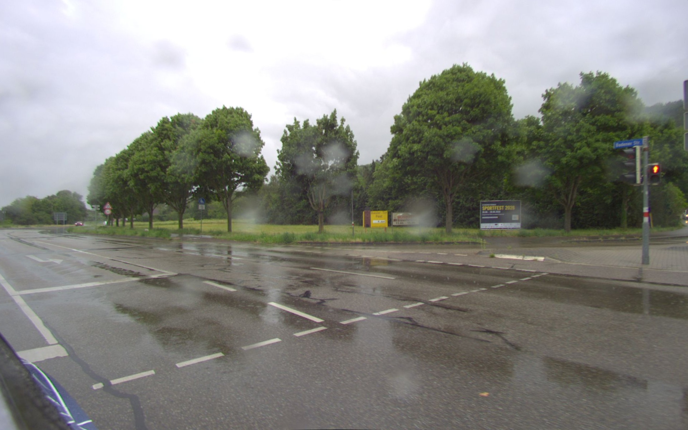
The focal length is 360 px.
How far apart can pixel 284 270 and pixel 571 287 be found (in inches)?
1005

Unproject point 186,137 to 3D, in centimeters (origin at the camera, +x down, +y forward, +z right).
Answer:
(-639, 3080, -1315)

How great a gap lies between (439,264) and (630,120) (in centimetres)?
2088

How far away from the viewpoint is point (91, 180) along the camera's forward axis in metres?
64.4

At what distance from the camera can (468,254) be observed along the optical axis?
553 inches

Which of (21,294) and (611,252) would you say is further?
(611,252)

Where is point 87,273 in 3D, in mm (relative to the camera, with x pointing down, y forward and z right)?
(1600, 9871, -6918)

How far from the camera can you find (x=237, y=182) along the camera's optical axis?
33.0 meters

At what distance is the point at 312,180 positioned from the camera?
89.3 ft

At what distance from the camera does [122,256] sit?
14.3 m

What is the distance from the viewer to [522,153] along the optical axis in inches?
1055

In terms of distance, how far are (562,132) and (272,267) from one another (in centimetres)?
2340

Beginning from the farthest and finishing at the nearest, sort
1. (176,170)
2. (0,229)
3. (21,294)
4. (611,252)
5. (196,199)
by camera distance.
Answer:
(0,229), (196,199), (176,170), (611,252), (21,294)

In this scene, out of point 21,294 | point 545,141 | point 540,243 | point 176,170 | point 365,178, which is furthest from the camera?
point 365,178

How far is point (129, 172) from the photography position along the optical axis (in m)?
36.1

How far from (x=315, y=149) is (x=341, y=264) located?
1598 cm

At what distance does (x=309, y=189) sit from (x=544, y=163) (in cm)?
1690

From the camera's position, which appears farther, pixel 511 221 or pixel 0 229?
pixel 0 229

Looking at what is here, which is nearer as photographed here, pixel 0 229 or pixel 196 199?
pixel 196 199

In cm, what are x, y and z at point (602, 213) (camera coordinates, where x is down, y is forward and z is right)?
(0, 3564, 2634)

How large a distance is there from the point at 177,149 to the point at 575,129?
33701mm

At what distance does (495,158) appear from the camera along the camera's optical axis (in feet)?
77.1

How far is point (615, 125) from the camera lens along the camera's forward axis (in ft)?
76.7
